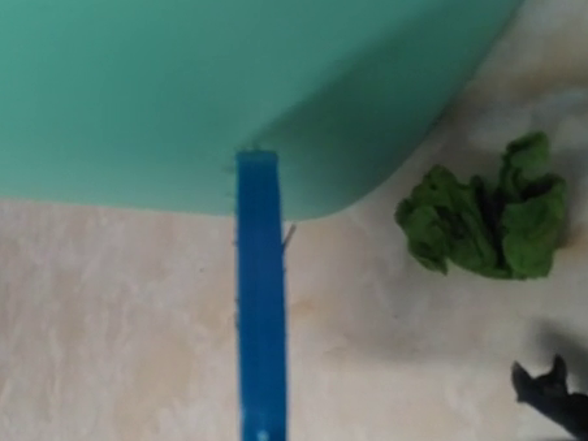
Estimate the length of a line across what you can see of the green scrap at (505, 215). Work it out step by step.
Physical span ≈ 4.9 cm
Edge pixels: (409, 249), (566, 195)
Span in pixels = √((566 - 409)² + (249 - 195)²) = 166 px
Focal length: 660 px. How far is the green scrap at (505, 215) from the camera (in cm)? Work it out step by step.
Distance = focal length × physical span / span in pixels = 660 × 4.9 / 166 = 19.5 cm
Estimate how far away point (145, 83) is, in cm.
14.4
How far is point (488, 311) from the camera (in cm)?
20.0
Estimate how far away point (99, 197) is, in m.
0.175
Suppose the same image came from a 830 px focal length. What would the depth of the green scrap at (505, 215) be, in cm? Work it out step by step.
Distance = focal length × physical span / span in pixels = 830 × 4.9 / 166 = 24.5 cm
